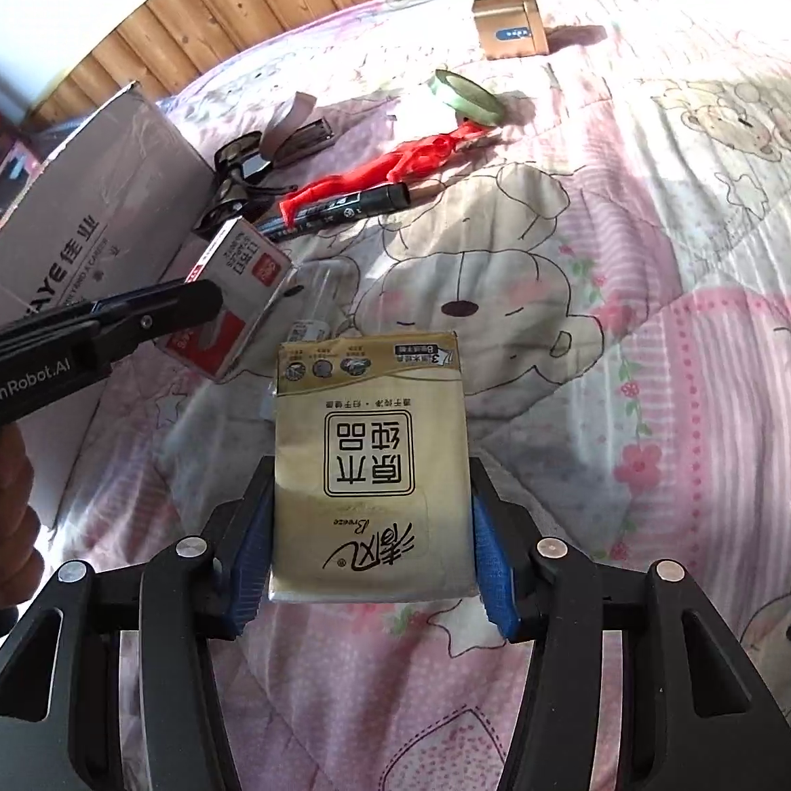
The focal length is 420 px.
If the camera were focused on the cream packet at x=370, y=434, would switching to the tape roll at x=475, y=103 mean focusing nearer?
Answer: no
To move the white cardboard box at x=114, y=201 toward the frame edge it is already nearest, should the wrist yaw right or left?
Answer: right
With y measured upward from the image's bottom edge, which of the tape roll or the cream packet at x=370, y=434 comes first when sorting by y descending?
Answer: the tape roll
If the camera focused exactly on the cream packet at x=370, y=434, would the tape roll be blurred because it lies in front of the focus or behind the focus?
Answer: behind the focus
